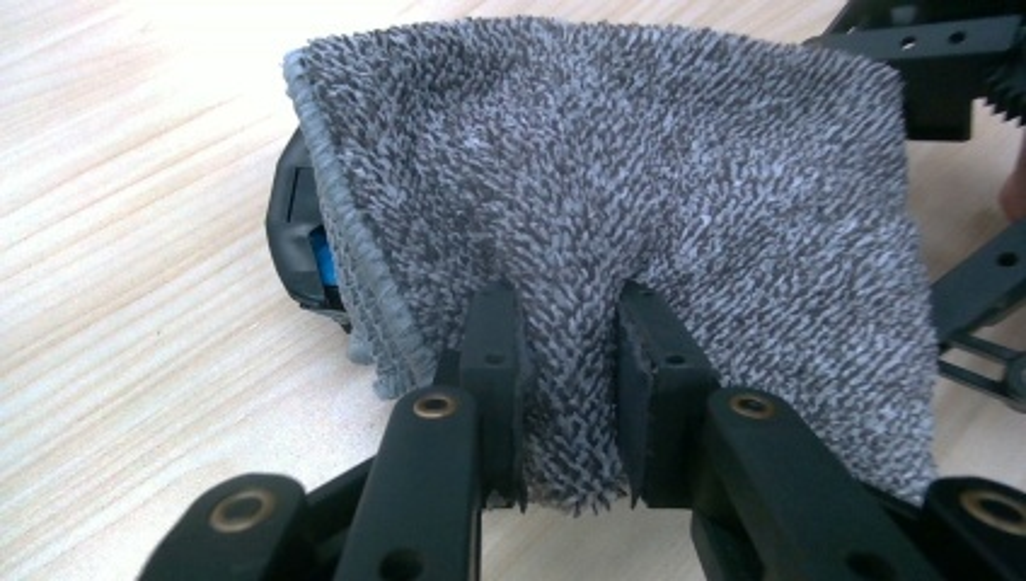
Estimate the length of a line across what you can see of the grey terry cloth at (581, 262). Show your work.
Actual size ~ 11.0 cm
Endpoints: (340, 269), (916, 253)
Size in pixels = sqrt((916 - 340)**2 + (269 - 253)**2) = 576 px
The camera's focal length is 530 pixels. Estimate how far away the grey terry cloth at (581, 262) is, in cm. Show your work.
Depth = focal length * actual size / size in pixels = 530 * 11.0 / 576 = 10.1 cm
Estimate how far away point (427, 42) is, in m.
0.10
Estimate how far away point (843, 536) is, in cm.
4.9
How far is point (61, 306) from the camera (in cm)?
15.6
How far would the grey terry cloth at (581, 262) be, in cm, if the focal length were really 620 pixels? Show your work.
Depth = focal length * actual size / size in pixels = 620 * 11.0 / 576 = 11.8 cm
